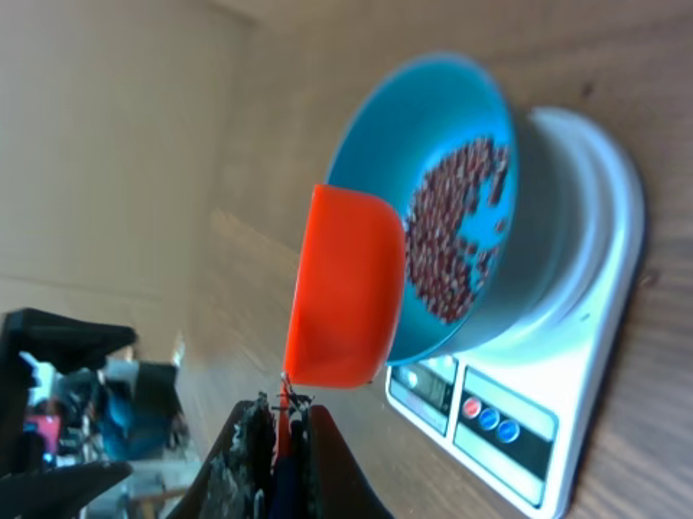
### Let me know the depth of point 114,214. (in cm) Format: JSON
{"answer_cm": 88.9}

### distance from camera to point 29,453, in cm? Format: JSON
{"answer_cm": 28.4}

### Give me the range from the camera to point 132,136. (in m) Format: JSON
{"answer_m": 0.863}

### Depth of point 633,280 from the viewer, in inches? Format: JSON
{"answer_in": 9.9}

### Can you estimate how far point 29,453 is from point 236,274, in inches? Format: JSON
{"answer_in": 19.3}

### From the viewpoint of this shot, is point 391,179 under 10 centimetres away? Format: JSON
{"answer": false}

